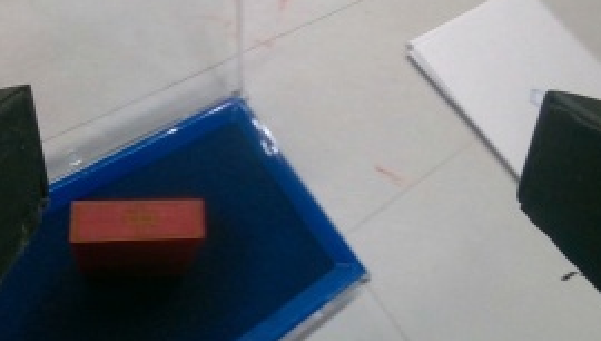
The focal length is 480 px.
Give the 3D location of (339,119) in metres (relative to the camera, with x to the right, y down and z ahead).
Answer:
(0.017, -0.023, 0.219)

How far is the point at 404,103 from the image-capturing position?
0.235 metres

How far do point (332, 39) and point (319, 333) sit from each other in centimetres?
13.7

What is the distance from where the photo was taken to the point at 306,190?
181 millimetres

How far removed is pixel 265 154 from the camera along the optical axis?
0.182m

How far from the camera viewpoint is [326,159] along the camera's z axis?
0.209 meters

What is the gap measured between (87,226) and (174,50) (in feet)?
0.364

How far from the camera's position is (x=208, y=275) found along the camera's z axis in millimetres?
159

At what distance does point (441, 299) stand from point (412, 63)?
0.115m

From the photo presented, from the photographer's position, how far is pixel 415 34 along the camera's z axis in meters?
0.257

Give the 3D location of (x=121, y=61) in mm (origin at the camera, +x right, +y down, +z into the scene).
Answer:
(-76, -46, 196)

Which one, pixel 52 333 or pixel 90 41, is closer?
pixel 52 333

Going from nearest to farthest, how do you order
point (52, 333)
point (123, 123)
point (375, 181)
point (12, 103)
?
point (12, 103), point (52, 333), point (123, 123), point (375, 181)

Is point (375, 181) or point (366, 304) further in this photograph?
point (375, 181)

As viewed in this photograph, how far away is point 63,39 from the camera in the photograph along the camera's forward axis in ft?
0.625

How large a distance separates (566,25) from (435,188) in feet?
0.513

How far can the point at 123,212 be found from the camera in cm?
12.1

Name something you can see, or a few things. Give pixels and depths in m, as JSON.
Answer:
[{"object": "small red block", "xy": [139, 235], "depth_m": 0.121}]
